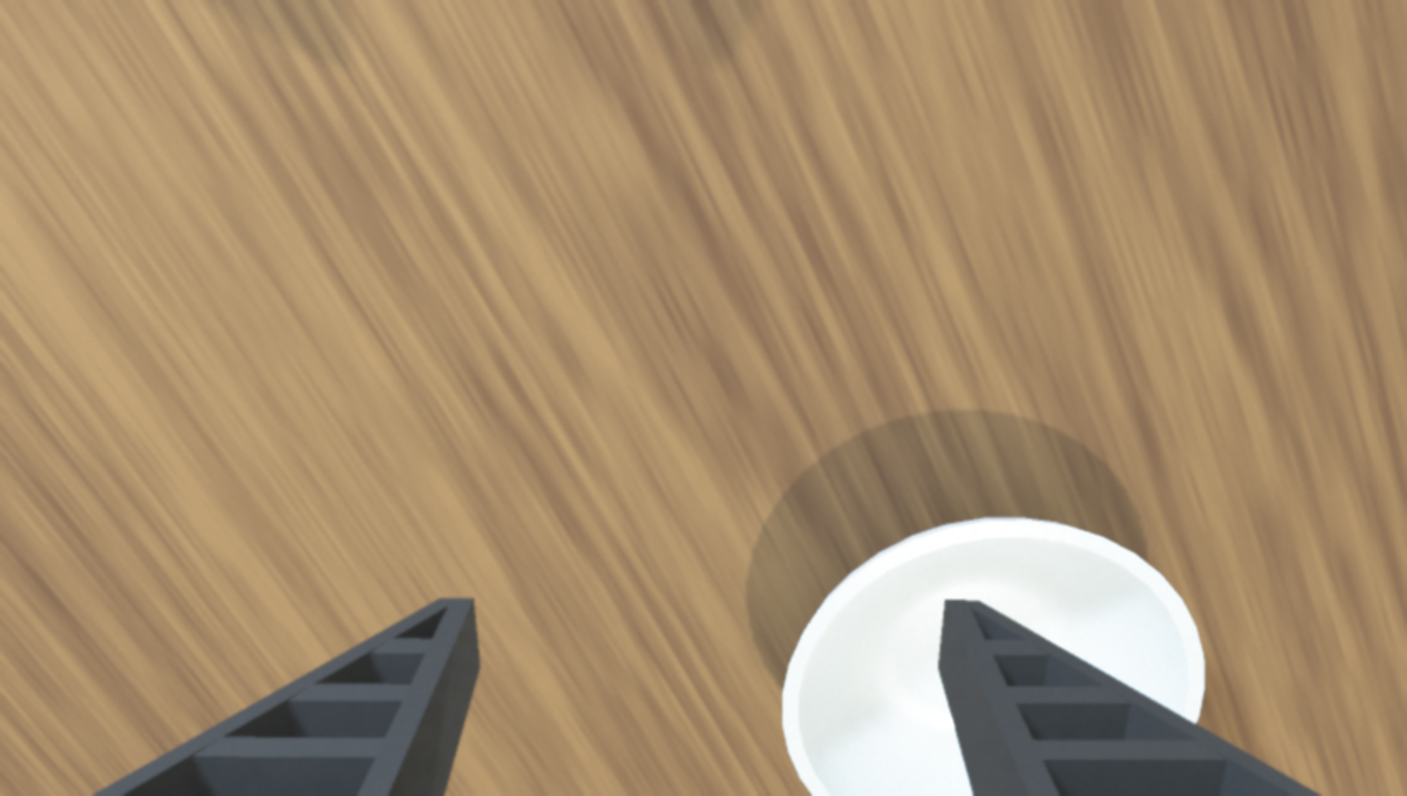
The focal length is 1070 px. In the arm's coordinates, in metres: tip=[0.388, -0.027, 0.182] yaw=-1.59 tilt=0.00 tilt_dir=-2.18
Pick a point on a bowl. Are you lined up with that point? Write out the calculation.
Bowl: at (890, 635)
Where the gripper would land: (707, 356)
Gap right in the picture ≈ 0.038 m
Gap up in the picture ≈ -0.062 m
Picture right, in the arm's axes = (cos(yaw), sin(yaw)) = (cos(-1.59), sin(-1.59)) = (-0.019, -1.000)
Picture up, in the arm's axes = (-sin(yaw), cos(yaw)) = (1.000, -0.019)
Move = gap right · picture right + gap up · picture up = 0.038 · (-0.019, -1.000) + (-0.062) · (1.000, -0.019) = (-0.063, -0.037) m
Target = tip + move = (0.388, -0.027) + (-0.063, -0.037) = (0.325, -0.064) m
Length of the move = √((-0.063)² + (-0.037)²) = 0.073 m
Lined up (within 0.02 m)? 0.073 ≥ 0.02, so no
